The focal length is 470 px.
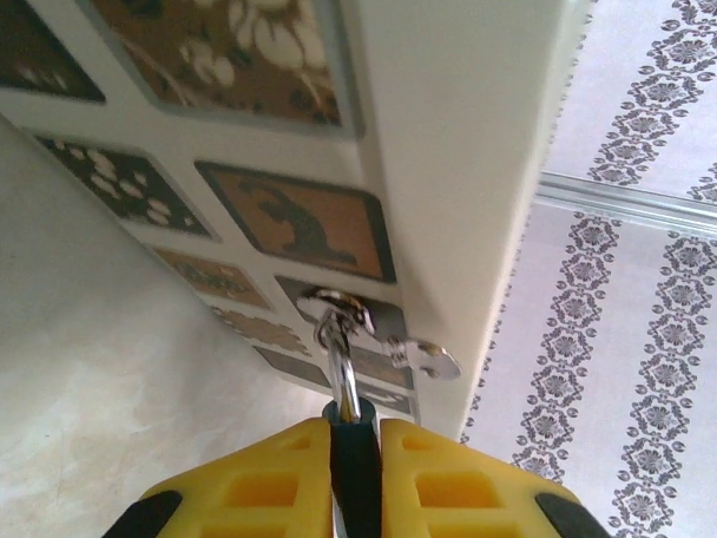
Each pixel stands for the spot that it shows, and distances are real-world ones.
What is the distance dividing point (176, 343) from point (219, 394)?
0.042 metres

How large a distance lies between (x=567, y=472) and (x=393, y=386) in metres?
0.628

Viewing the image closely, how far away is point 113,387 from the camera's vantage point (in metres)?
0.121

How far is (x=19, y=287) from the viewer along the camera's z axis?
0.090 m

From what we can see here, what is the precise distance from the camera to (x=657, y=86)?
1.685 ft

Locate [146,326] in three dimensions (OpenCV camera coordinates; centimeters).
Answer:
(-5.9, 1.6, 12.7)

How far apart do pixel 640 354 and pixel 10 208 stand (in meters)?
0.752

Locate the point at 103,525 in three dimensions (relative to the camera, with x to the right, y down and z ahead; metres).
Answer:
(-0.074, 0.074, 0.131)

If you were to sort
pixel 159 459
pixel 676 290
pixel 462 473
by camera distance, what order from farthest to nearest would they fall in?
pixel 676 290
pixel 159 459
pixel 462 473

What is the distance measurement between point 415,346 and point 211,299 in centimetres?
6.9

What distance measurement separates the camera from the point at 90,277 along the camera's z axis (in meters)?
0.105

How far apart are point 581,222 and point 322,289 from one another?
0.738 m

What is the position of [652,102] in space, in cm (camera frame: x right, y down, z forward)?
(34.0, -19.3, 53.7)

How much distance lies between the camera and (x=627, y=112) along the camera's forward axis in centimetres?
56.3

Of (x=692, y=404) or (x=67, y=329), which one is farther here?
(x=692, y=404)

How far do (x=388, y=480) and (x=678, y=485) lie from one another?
2.369 feet

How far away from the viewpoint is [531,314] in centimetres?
70.6

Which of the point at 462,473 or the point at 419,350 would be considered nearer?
the point at 462,473

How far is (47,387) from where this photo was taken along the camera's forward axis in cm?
10.1

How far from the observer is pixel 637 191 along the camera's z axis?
69.8 cm

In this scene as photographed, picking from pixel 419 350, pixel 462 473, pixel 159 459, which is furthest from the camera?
pixel 159 459

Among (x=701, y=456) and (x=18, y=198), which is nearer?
(x=18, y=198)

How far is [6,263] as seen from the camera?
86 millimetres
